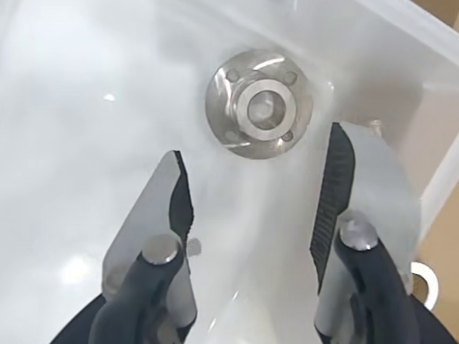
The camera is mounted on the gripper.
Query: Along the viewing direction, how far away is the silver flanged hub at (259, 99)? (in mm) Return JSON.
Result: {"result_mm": 207}
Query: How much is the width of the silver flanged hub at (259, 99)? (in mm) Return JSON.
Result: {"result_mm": 59}
